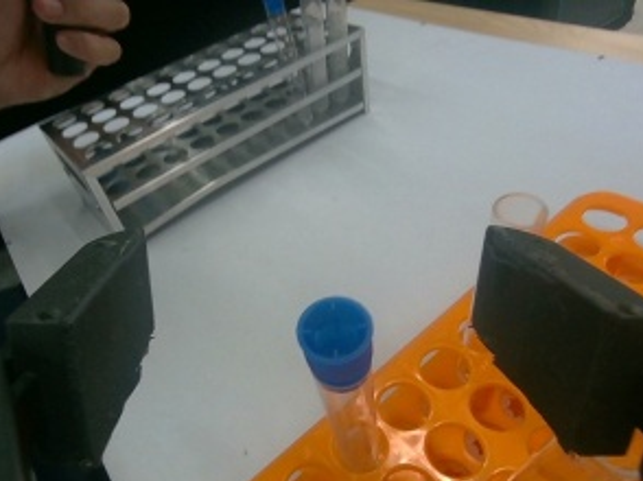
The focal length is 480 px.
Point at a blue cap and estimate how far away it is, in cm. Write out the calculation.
Pixel: (335, 322)
Opposite edges: (334, 298), (334, 388)
Apparent size = 388 − 298 = 90 px
True size ≈ 2.0 cm
Distance = focal length × true size / apparent size = 480 × 2.0 / 90 = 10.7 cm
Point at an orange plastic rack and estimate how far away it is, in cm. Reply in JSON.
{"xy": [464, 429], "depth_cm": 16.3}
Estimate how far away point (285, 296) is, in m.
0.288
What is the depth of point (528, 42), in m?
0.459
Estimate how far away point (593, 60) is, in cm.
41.3
